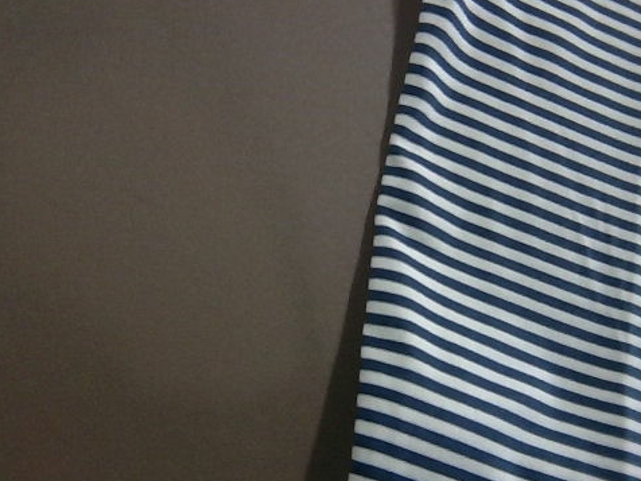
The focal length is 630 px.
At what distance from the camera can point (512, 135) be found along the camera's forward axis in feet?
0.656

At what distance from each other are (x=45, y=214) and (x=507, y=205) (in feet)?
0.439

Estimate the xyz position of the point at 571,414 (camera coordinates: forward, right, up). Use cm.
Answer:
(18.9, 7.7, -5.3)

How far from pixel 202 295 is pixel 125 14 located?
0.082m

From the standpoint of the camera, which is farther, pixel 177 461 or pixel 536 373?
pixel 536 373

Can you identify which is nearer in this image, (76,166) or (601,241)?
(76,166)

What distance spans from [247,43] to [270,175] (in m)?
0.040

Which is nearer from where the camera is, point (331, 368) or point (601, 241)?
point (331, 368)

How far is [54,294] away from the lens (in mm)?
164

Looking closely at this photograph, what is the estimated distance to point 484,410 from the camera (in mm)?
179

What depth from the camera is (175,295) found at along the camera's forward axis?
16.9 cm

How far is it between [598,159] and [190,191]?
0.134 m

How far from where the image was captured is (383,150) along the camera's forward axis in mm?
187

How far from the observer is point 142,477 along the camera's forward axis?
0.159 meters

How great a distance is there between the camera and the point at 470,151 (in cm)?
19.5

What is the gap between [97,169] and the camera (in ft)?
0.560

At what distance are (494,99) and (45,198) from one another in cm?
13.7

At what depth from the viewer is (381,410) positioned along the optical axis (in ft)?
0.564

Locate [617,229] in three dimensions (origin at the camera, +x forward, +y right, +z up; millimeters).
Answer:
(203, 98, 4)

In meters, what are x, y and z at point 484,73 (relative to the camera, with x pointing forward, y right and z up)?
(0.201, 0.053, 0.054)

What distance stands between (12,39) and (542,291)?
16.9 centimetres
